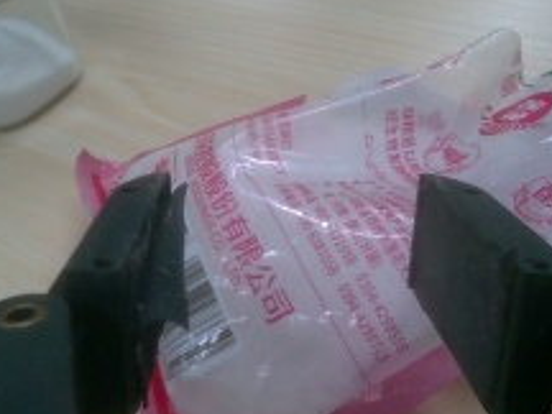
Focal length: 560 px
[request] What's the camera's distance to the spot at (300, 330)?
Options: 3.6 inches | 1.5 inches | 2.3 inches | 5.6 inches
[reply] 5.6 inches
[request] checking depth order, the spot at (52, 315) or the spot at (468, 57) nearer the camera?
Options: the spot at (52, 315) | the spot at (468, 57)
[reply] the spot at (52, 315)
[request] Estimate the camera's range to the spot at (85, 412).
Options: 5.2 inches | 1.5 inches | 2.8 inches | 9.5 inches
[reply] 2.8 inches
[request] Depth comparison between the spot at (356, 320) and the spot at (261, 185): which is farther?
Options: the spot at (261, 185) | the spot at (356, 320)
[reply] the spot at (261, 185)
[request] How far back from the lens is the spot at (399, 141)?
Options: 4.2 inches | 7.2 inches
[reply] 7.2 inches
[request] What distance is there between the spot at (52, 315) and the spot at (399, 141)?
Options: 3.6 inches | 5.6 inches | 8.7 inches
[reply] 5.6 inches
